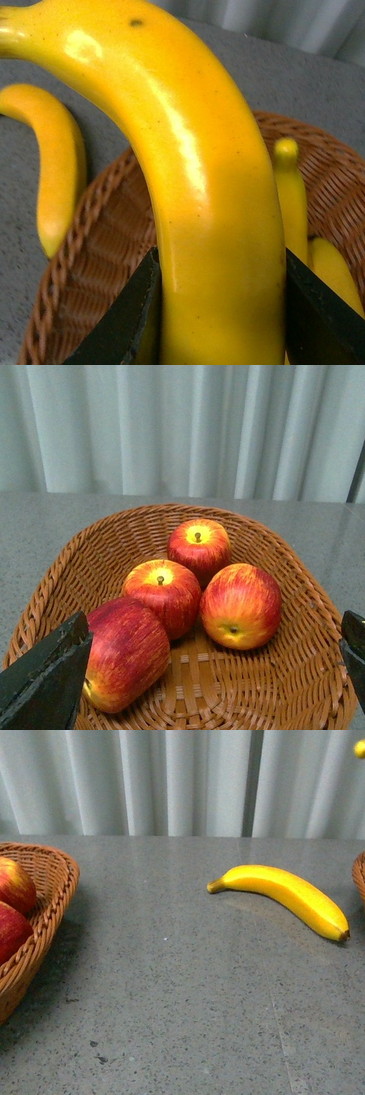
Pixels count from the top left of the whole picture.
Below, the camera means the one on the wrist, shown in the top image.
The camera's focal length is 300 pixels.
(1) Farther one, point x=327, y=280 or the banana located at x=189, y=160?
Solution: Point x=327, y=280.
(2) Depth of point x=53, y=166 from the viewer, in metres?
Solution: 0.255 m.
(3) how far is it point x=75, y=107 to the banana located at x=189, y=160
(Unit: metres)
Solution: 0.288 m.
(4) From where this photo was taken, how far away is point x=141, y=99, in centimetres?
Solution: 7.8 cm.
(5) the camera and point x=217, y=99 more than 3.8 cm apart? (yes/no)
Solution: Yes.
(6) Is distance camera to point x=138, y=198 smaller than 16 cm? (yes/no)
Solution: No.
